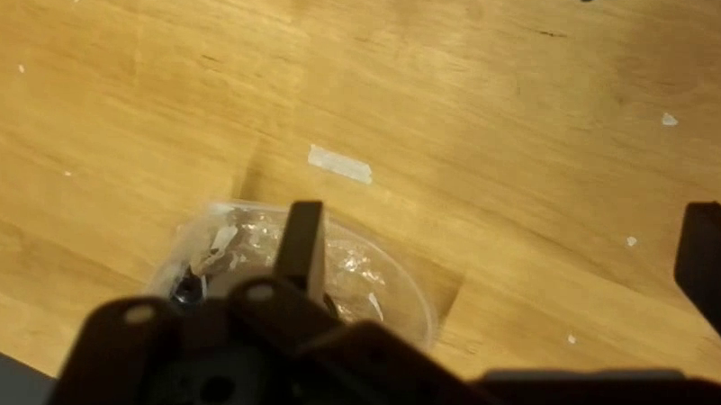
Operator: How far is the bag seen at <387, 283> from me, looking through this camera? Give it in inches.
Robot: 16.6 inches
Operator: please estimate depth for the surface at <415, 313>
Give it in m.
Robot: 0.423 metres
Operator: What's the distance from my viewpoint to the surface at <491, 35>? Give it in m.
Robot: 0.327 metres
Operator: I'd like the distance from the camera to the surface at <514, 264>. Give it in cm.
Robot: 38.2 centimetres
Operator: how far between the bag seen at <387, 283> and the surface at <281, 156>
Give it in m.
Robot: 0.104 metres
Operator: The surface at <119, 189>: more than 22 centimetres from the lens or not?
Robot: Yes
